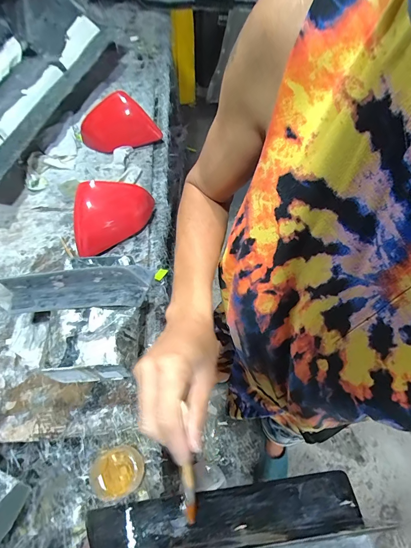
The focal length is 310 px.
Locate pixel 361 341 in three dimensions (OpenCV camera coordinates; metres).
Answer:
(0.126, 0.055, 0.250)

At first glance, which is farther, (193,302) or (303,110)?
(193,302)

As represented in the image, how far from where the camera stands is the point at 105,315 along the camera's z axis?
1.984ft

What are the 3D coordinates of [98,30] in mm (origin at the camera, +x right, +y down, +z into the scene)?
(-342, -780, 986)

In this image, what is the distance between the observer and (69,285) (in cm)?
61.4

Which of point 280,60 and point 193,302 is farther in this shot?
point 193,302

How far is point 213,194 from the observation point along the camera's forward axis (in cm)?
39.8

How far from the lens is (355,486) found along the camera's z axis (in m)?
1.186

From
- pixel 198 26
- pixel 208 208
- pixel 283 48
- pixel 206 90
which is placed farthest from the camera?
pixel 206 90

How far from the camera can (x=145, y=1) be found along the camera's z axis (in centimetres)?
129.0

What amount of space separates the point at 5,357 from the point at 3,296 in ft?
0.488

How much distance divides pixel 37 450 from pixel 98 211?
522mm

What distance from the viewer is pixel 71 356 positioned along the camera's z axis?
55.6 cm

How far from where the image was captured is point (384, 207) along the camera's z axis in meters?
0.203

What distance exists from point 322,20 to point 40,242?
0.798 meters

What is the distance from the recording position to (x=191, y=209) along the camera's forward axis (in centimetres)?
40.9

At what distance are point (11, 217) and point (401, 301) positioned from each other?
0.926 meters

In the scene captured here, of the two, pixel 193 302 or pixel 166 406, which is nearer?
pixel 166 406

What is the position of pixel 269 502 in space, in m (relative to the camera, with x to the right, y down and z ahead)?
(0.066, 0.236, 0.317)

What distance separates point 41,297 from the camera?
24.15 inches

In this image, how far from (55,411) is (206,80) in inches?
90.58

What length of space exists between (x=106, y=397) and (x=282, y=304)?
472 mm

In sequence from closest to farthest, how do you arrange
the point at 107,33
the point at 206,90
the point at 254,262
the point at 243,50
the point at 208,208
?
the point at 243,50 < the point at 254,262 < the point at 208,208 < the point at 107,33 < the point at 206,90
